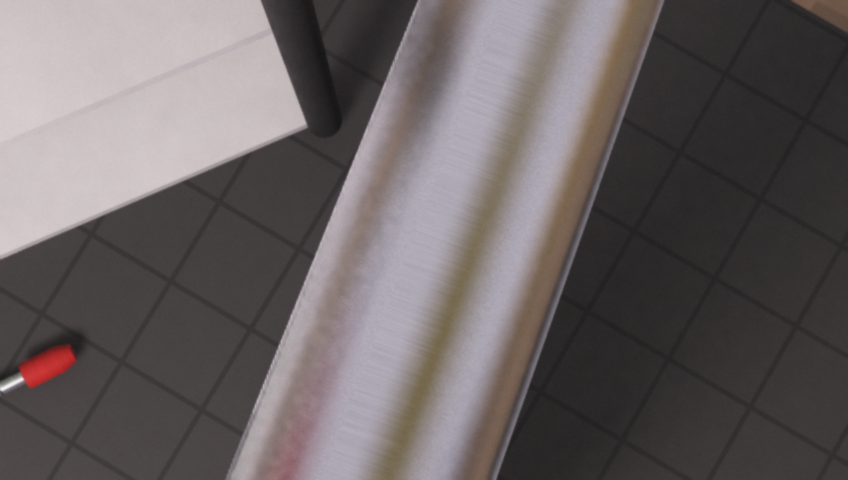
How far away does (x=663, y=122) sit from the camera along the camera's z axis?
2.659 feet

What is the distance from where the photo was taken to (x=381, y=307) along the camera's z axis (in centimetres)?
43.0

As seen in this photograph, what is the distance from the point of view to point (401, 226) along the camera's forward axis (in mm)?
439

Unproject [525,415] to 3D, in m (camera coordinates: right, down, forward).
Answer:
(0.049, 0.084, 0.795)

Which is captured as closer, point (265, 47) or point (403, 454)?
point (403, 454)

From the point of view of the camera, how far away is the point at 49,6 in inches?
23.86

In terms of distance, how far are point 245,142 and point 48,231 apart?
0.339ft

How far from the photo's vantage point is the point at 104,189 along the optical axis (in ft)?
2.614

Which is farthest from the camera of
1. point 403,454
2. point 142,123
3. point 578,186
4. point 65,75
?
point 142,123

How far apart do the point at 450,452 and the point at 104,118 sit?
42.4 cm

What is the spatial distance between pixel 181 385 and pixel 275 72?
0.157m

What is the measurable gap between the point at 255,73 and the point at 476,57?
36.5 cm

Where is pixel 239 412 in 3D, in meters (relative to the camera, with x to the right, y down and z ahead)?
(-0.088, 0.083, 0.794)

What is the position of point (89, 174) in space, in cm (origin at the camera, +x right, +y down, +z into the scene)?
(-16.1, -3.1, 79.7)

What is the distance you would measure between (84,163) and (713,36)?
0.313 metres

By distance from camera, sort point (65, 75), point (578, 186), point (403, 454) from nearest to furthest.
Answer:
point (403, 454) < point (578, 186) < point (65, 75)

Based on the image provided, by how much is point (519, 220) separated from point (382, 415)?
0.065 meters

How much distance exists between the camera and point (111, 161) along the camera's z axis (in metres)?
0.798

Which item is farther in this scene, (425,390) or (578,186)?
(578,186)

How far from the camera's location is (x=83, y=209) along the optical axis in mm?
796

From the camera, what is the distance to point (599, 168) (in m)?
0.471

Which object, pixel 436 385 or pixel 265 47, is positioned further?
pixel 265 47

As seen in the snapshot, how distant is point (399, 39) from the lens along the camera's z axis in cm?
81.5
